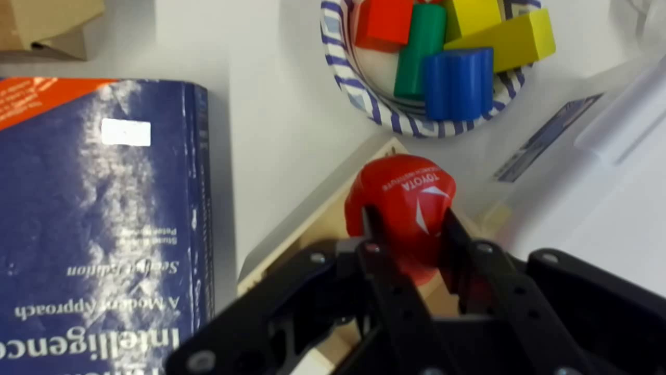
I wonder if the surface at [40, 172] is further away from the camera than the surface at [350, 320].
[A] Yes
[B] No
A
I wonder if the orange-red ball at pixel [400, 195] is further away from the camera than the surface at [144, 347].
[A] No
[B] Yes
A
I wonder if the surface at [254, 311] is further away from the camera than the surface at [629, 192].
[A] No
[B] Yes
A
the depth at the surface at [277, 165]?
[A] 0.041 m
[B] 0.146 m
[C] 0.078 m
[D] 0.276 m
D
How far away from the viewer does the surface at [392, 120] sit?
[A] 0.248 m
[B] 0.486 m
A
